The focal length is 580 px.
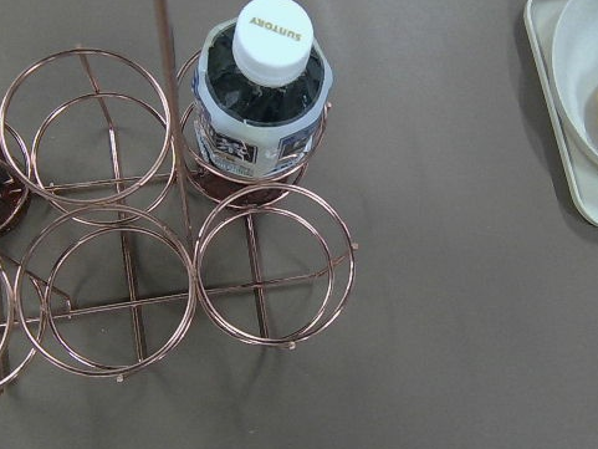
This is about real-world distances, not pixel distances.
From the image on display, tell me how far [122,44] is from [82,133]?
2.97 inches

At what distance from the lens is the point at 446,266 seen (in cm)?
44.4

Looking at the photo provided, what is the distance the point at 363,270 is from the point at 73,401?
0.721 ft

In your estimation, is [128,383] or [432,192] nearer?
[128,383]

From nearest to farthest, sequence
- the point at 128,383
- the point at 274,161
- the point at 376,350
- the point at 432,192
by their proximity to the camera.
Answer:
the point at 274,161 < the point at 128,383 < the point at 376,350 < the point at 432,192

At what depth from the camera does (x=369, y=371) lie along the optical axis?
16.44 inches

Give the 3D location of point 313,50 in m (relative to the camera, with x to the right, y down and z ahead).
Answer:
(0.007, -0.077, 0.257)

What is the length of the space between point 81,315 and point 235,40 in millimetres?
248

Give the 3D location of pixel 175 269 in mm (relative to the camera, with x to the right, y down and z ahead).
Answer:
(-87, 32, 411)

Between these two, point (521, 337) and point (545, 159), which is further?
point (545, 159)

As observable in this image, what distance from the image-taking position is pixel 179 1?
1.484ft

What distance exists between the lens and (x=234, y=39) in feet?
0.746

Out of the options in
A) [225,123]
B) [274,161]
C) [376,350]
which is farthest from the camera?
[376,350]

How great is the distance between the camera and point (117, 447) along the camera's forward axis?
1.246ft

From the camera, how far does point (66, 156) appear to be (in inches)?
16.35

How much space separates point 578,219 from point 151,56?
363 millimetres

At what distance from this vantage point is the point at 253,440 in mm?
394

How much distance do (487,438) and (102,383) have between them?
0.278 meters

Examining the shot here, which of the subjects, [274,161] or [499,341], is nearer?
[274,161]

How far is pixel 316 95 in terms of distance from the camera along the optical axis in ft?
0.845

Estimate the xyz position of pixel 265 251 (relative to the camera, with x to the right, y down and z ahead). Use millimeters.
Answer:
(-25, 20, 424)

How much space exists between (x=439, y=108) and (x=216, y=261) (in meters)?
0.218

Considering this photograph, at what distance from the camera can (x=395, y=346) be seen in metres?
0.425
